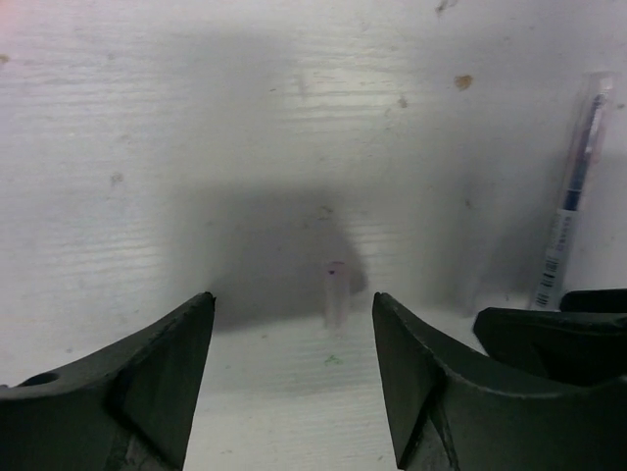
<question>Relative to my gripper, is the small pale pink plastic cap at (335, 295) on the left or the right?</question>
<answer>Right.</answer>
